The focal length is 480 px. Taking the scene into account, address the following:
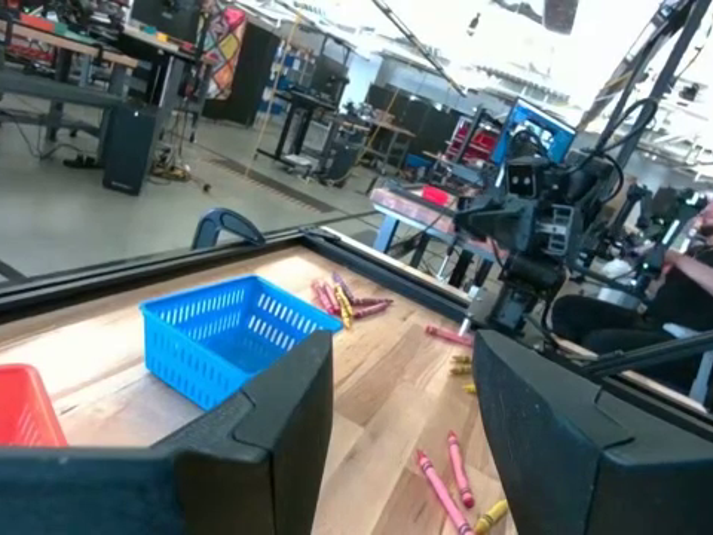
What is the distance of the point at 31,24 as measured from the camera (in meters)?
2.823

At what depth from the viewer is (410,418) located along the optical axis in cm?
45.8

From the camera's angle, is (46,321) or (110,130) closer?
(46,321)

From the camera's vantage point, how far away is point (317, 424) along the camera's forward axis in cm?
8.3

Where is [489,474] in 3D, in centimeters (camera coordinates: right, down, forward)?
(11.7, 18.2, 41.8)

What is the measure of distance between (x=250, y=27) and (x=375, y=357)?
5.529m

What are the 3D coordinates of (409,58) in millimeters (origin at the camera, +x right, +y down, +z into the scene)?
(519, -2046, 4713)

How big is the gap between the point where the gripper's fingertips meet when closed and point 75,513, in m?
0.081

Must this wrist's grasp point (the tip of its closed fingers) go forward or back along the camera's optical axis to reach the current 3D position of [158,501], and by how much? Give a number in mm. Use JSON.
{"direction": "back", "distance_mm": 74}

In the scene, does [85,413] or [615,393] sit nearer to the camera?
[85,413]

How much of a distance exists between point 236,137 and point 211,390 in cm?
547.4

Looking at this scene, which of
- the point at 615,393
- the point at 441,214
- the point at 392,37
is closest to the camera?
the point at 615,393

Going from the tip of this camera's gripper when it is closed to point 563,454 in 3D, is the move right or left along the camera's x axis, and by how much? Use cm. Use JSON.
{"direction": "right", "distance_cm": 1.7}

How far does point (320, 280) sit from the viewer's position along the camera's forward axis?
2.350 ft

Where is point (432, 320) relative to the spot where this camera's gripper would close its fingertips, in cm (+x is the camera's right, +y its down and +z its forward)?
(10.3, 5.9, 61.5)

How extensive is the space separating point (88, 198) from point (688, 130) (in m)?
4.652

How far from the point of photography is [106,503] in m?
0.035

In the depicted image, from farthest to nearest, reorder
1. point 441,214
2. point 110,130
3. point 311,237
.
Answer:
point 110,130, point 441,214, point 311,237

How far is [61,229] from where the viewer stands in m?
2.530

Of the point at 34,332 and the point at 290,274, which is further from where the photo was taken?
the point at 290,274

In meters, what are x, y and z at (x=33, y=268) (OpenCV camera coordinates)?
(-1.399, 0.003, 2.098)

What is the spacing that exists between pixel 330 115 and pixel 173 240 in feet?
8.636

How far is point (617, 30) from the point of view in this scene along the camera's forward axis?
13.286 feet

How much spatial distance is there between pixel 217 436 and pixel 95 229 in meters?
3.001

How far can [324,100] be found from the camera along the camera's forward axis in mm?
4958

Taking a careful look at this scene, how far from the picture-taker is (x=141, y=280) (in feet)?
1.663

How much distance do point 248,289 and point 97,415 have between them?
19.5cm
